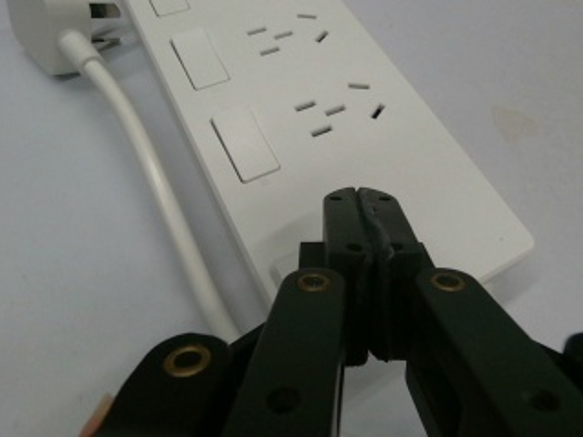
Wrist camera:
Operator: Is it the surface at (582,102) or the surface at (388,117) that's closer to the camera?
Robot: The surface at (388,117)
Operator: Could you work out the distance between the surface at (525,237) and the white power strip at (336,137)? Measure in centimetres. Answer not visible if you can't see it.
Robot: 7.1 centimetres
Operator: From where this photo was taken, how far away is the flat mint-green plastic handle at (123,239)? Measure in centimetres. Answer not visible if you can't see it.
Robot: not visible
